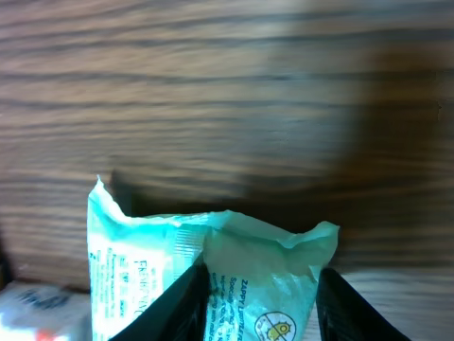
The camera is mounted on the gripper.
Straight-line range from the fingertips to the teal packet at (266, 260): 1.2 cm.
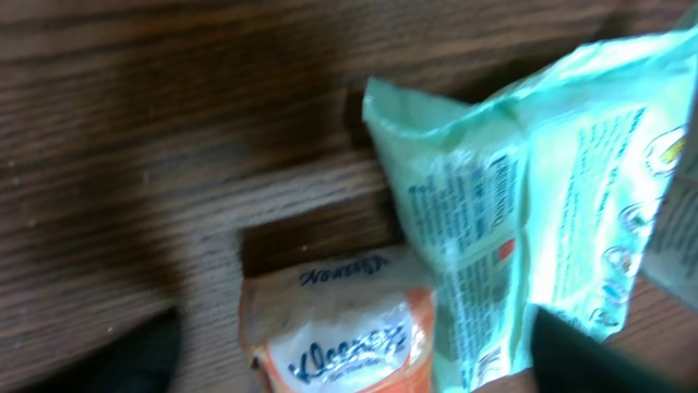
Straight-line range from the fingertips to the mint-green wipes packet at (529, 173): 5.9 cm.
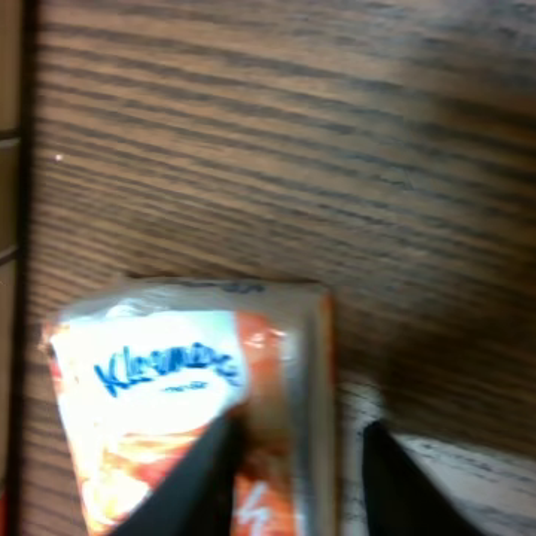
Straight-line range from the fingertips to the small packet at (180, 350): 3.0 cm.
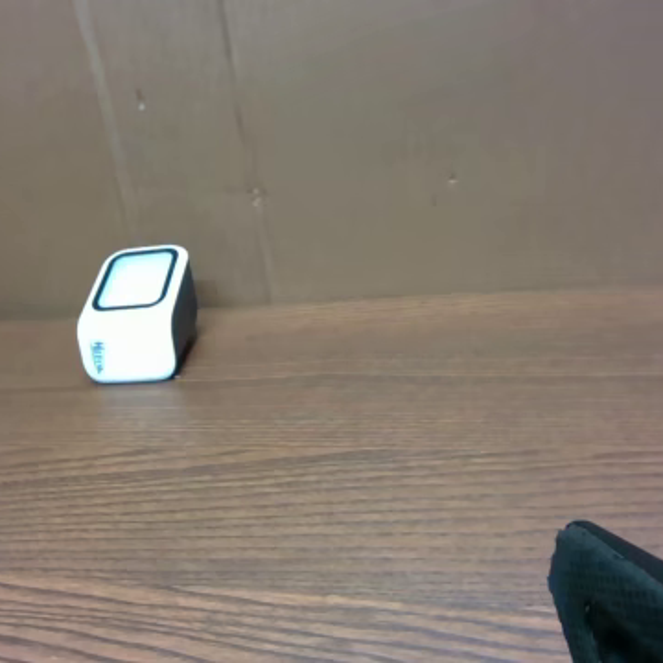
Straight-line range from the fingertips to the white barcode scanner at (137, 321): 43.8 cm.
